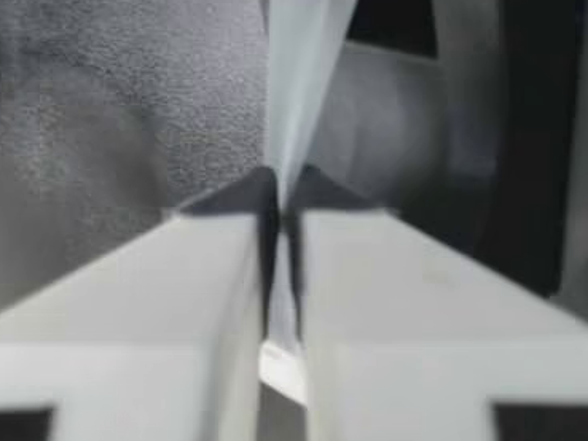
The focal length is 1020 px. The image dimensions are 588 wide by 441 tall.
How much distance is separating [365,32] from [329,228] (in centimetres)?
7.2

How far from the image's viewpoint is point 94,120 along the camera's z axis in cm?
31.8

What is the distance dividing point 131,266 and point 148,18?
0.200 metres

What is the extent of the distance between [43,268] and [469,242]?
26.1 cm

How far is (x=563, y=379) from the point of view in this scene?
0.210ft

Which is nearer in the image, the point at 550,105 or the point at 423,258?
the point at 423,258

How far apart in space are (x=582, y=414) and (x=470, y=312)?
0.013 metres

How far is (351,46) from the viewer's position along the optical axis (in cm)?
16.2

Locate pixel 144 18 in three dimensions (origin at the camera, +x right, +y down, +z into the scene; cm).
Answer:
(-4.1, -5.6, 27.6)

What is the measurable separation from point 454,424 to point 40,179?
31.8cm

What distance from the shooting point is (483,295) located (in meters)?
0.077

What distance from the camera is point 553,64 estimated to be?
0.149 metres

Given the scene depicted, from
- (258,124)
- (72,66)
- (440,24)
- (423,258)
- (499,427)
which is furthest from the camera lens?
(72,66)

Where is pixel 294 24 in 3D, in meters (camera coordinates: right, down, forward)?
(0.000, -0.030, 0.152)

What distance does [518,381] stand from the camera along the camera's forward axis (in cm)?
6.4

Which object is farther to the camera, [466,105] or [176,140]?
[176,140]

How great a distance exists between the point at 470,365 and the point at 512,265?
99mm

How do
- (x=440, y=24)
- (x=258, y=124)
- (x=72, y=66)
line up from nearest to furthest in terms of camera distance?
(x=440, y=24)
(x=258, y=124)
(x=72, y=66)

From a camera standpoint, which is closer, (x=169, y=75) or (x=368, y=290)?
(x=368, y=290)

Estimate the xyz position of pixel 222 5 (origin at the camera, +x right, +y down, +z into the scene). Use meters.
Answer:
(-0.018, -0.053, 0.249)

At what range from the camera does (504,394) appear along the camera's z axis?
0.207 feet

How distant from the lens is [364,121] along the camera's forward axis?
6.49 inches

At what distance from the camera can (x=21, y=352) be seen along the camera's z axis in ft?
0.220
